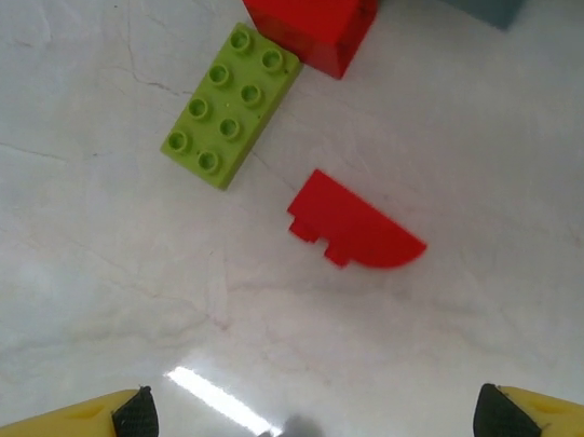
For alignment with the lime green eight-stud plastic brick seen at (232, 104), the direction of travel is left.
From the end effector fingertips to the chunky red plastic block seen at (308, 23) it is 13 centimetres.
The depth of the lime green eight-stud plastic brick seen at (232, 104) is 18 centimetres.
